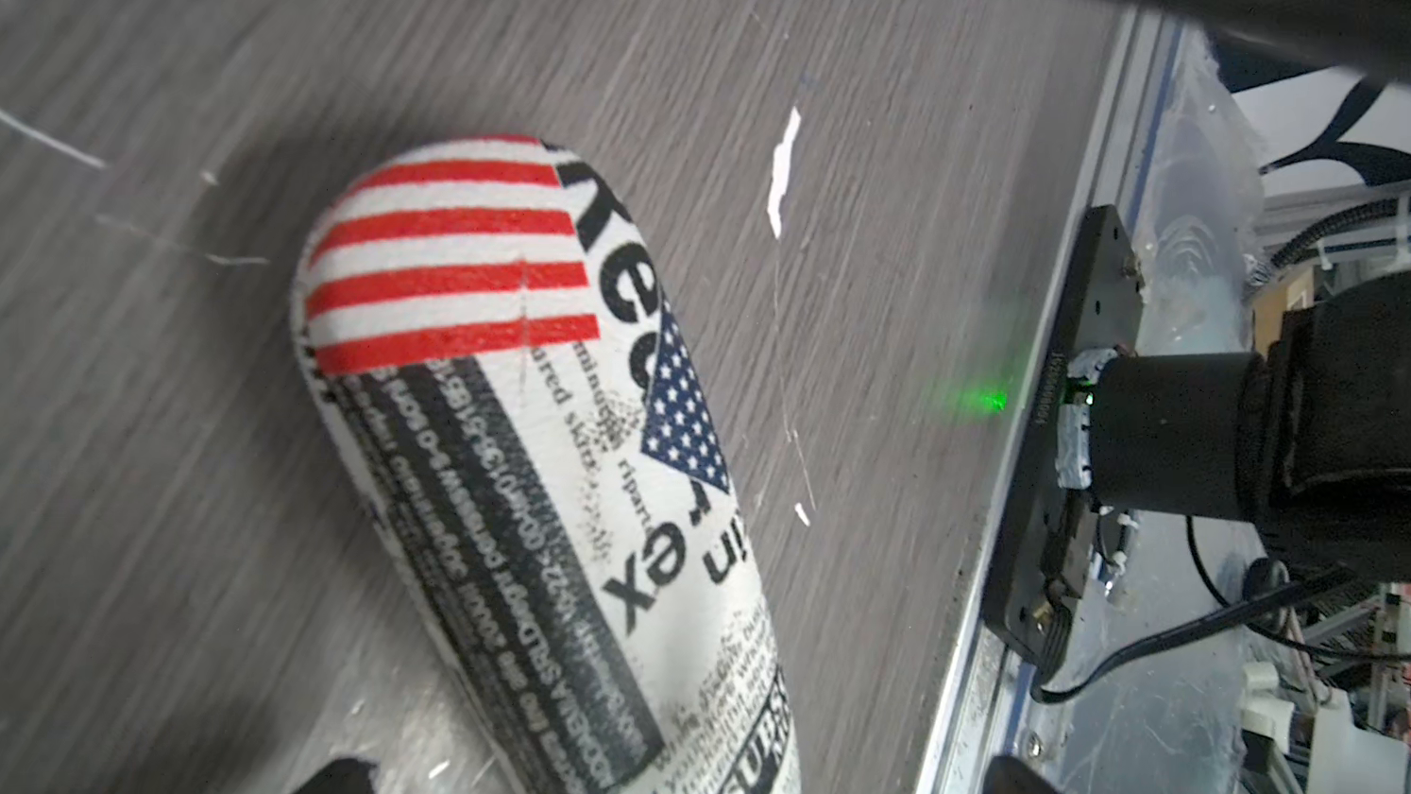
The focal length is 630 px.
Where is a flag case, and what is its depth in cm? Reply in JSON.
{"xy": [544, 505], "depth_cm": 8.9}
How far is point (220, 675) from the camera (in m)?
0.098
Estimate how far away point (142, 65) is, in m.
0.089
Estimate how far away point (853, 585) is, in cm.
20.3
